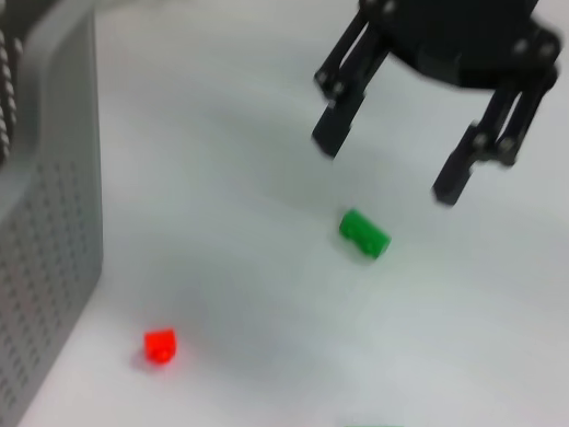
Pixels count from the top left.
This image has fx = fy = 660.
Does a 3 centimetres opening suffice to grasp the small red block at (x=161, y=342) across its width?
Yes
From where this photo was taken, how far away is the small red block at (x=161, y=342) in centimeters? A rough figure will do. Write numbers in words.
Thirty-four centimetres
How far does the camera sit from the grey-green storage bin at (x=10, y=180) in centimeters? A rough figure will do. Write numbers in words.
Twenty-one centimetres
